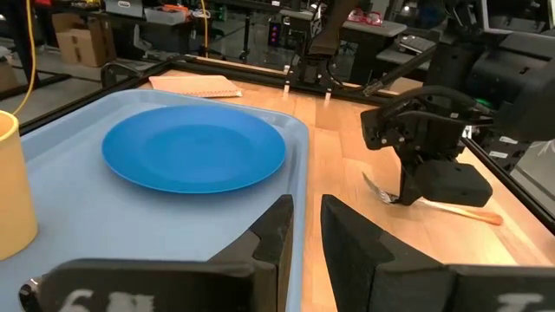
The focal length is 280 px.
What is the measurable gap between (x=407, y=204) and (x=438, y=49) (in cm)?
19.4

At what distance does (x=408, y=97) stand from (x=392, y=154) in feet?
0.789

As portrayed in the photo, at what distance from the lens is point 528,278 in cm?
3.5

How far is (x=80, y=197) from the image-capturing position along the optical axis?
0.304 meters

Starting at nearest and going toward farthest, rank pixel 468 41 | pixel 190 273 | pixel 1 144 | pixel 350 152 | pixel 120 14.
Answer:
pixel 190 273 < pixel 1 144 < pixel 468 41 < pixel 350 152 < pixel 120 14

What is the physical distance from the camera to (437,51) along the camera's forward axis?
0.924 ft

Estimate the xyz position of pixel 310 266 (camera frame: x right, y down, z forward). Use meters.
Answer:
(0.029, 0.105, 0.274)

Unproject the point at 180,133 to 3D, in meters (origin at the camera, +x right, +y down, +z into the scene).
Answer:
(-0.161, -0.043, 0.455)

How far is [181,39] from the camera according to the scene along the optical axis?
206.7 cm

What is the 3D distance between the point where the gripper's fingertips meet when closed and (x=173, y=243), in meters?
0.207

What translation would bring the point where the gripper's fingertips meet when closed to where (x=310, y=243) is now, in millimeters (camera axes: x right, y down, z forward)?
(22, 70, 190)

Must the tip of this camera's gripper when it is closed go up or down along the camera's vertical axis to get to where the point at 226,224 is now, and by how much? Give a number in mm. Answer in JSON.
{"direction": "down", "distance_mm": 51}

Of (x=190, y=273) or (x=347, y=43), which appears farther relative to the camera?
(x=347, y=43)

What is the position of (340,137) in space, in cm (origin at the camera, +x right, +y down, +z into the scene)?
(11.6, -4.2, 54.2)

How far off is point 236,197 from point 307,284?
13.7 cm

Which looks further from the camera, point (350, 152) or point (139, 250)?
point (350, 152)

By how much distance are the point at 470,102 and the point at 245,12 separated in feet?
12.275

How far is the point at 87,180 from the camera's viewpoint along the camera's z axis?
32.8 cm

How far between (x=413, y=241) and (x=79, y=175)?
0.404 metres

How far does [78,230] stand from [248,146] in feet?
0.826

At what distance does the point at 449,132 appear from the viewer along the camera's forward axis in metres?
0.293

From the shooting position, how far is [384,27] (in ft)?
3.870

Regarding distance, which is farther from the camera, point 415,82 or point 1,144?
point 415,82

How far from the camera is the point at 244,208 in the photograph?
0.330m

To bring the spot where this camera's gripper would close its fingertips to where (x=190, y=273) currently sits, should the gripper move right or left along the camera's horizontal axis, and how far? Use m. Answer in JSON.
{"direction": "left", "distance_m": 0.021}

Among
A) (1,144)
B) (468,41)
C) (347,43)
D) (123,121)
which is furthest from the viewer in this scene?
(347,43)

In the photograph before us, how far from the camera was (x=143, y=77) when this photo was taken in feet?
1.980
